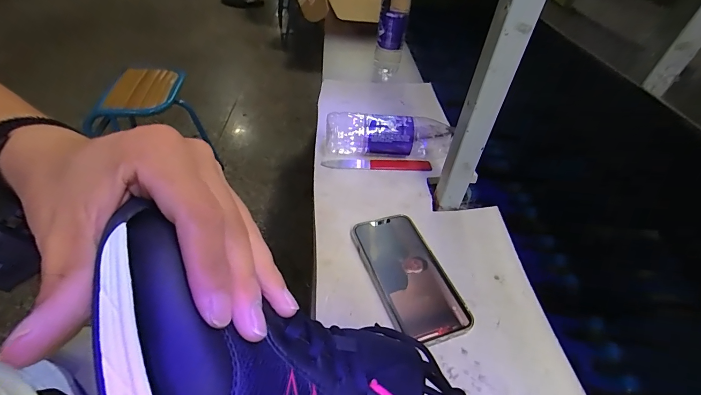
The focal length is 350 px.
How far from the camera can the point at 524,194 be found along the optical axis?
2.101 feet

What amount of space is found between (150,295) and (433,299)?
294mm

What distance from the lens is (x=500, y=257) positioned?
1.399 ft

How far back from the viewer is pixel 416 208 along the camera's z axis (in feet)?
1.601

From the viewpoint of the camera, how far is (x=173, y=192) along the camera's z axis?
0.501 feet

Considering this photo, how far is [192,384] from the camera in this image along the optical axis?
5.59 inches

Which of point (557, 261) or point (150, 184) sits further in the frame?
point (557, 261)

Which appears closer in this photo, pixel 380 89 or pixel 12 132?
pixel 12 132

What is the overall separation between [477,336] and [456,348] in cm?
2.8

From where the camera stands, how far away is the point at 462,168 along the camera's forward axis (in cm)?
44.2

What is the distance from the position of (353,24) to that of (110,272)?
0.966 meters

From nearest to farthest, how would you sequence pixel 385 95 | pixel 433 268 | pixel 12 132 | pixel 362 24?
pixel 12 132 < pixel 433 268 < pixel 385 95 < pixel 362 24

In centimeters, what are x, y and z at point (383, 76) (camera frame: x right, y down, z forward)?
(7.9, -28.7, 83.3)

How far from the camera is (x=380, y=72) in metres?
0.834

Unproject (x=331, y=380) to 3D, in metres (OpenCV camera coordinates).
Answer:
(-0.010, 0.095, 0.182)

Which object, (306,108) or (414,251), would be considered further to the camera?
(306,108)

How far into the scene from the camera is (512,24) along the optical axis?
1.061 feet

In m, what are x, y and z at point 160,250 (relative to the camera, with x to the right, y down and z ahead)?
(-0.083, 0.023, 0.153)

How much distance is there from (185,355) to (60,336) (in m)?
0.043

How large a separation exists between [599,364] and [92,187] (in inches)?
21.32

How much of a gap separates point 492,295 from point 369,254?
14.5cm

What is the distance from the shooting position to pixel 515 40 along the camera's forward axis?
0.333 meters

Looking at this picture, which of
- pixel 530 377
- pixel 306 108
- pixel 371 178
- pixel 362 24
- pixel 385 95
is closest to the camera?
pixel 530 377
